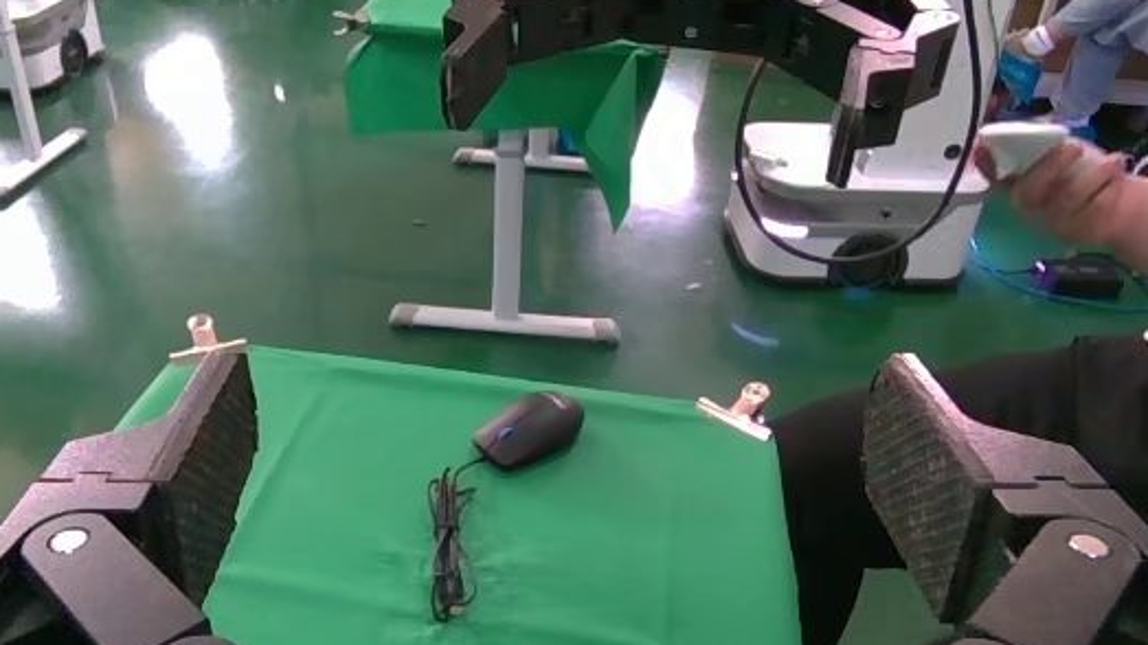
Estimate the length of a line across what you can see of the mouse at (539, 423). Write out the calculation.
Physical span ≈ 10.0 cm
Edge pixels: (481, 453), (581, 403)
Apparent span = sqrt((581 - 481)^2 + (453 - 403)^2) = 112 px
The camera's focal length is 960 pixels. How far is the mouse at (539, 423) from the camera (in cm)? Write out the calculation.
Distance = focal length * physical span / apparent span = 960 * 10.0 / 112 = 85.7 cm
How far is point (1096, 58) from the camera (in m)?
2.98
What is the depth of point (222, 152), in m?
3.01
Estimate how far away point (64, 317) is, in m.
2.22
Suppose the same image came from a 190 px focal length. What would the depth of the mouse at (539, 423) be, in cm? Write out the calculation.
Distance = focal length * physical span / apparent span = 190 * 10.0 / 112 = 17.0 cm
